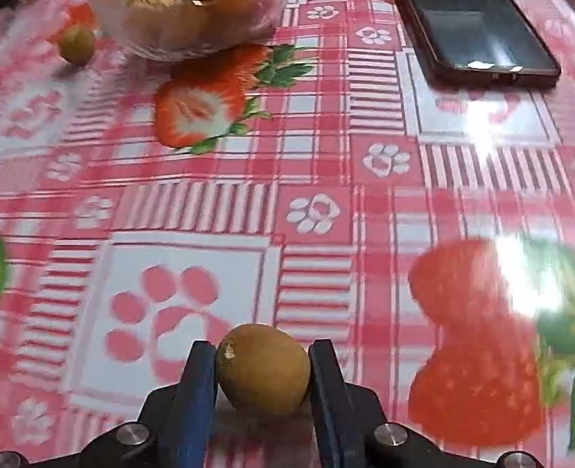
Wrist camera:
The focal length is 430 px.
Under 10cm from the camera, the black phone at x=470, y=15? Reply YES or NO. NO
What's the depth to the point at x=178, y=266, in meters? 0.155m
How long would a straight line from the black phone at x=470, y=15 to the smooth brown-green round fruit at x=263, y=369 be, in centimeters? 22.3cm
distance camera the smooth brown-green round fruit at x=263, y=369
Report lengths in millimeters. 104mm
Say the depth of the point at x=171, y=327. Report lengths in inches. 5.6in
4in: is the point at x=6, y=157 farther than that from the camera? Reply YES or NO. YES
